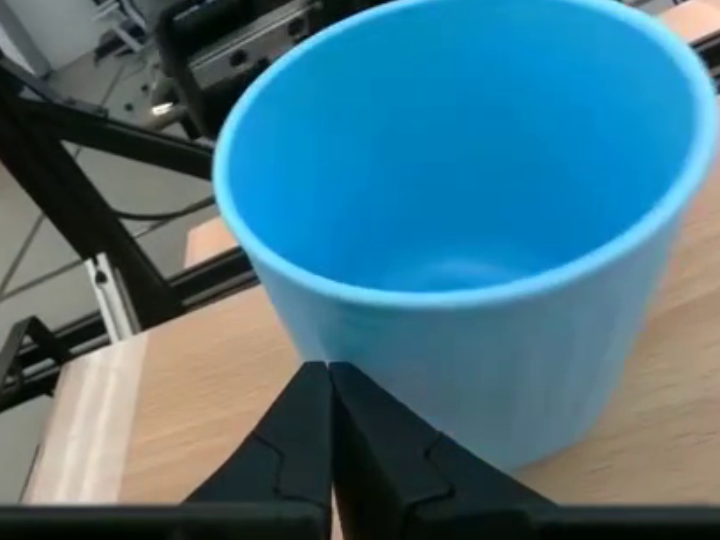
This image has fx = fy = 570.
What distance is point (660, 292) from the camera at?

17.4 cm

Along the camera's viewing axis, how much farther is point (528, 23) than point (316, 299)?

3.3 cm

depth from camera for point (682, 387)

14.9 cm

